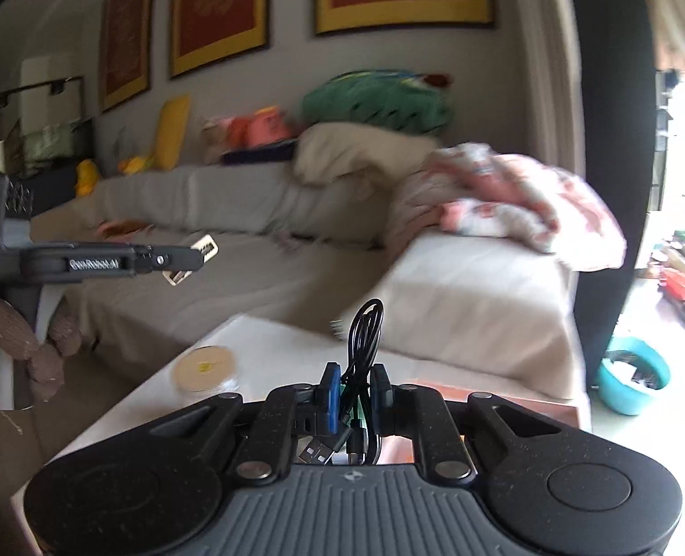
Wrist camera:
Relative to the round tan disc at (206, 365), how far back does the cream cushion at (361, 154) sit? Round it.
61 cm.

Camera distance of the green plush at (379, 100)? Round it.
89 cm.

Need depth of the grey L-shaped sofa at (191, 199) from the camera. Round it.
137 cm.

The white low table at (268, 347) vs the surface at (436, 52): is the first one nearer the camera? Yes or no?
Yes.

